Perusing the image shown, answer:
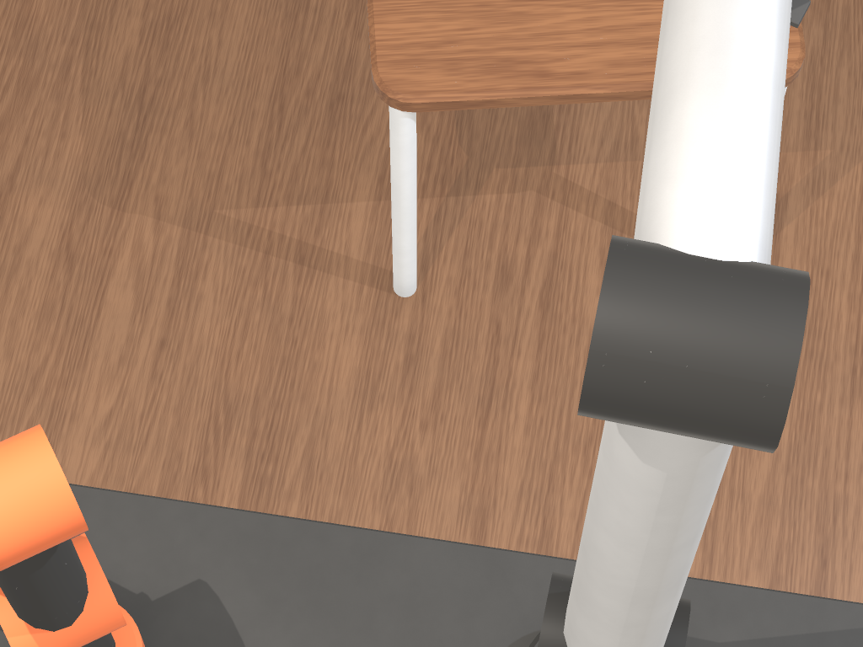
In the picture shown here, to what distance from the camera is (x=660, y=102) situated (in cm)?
113.4

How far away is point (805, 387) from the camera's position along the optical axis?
2.516 m

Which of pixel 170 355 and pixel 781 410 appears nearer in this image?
pixel 781 410

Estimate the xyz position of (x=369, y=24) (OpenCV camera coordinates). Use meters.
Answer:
(-0.063, -0.304, 2.188)

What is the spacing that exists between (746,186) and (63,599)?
0.578 meters

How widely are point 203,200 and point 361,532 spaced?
1008 millimetres

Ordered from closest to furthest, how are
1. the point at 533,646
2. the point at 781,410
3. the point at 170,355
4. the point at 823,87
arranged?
the point at 781,410 → the point at 533,646 → the point at 170,355 → the point at 823,87

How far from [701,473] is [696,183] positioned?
0.529 feet

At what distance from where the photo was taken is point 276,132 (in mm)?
2658

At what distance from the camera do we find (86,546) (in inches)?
58.39

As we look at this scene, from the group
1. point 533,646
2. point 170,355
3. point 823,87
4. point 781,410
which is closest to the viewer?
point 781,410

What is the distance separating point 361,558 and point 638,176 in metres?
1.070

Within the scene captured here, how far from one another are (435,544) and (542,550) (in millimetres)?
762

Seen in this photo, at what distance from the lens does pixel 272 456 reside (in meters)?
2.475

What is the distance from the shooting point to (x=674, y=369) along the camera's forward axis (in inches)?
40.47

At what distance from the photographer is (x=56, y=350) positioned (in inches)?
99.61

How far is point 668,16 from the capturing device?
1170 millimetres

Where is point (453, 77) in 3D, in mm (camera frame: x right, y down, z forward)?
(22, -246, 2155)

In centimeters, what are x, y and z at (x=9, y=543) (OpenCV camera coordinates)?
(-25.0, 13.1, 127.6)

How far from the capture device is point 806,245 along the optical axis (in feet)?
8.514

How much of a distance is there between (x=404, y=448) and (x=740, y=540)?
39.7 cm

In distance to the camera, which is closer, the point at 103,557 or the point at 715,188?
the point at 715,188
